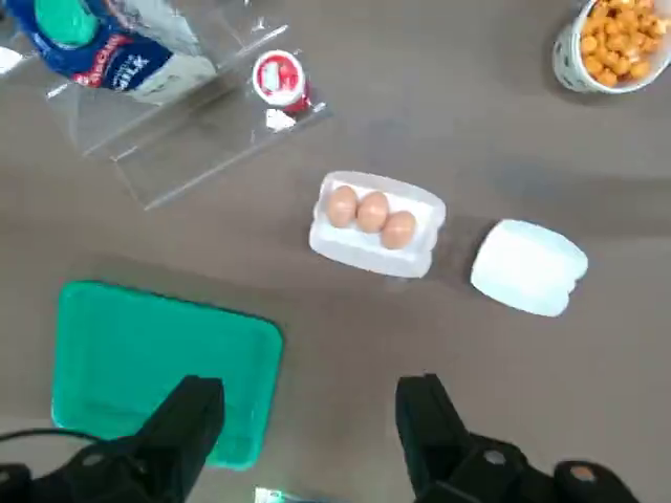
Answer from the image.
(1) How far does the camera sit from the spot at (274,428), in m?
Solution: ~0.663 m
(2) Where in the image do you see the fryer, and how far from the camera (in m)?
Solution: I don't see the fryer anywhere in the frame.
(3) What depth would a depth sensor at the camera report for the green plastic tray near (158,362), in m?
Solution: ~0.637 m
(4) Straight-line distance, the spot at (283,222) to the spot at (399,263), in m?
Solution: ~0.175 m
